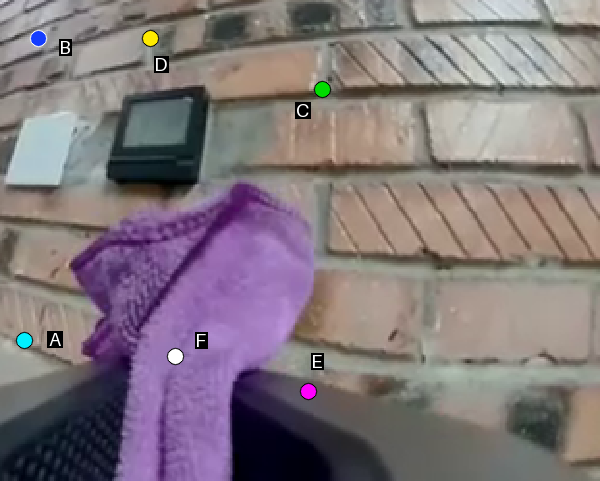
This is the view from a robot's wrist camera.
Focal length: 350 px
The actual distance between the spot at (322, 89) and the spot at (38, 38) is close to 43 cm.
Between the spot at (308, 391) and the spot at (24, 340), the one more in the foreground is the spot at (308, 391).
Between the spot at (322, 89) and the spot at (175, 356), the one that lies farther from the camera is the spot at (322, 89).
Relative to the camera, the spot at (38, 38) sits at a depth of 36 cm.
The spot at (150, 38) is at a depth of 32 cm.
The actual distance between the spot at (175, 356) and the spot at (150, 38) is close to 37 cm.
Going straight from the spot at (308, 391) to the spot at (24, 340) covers 33 cm.
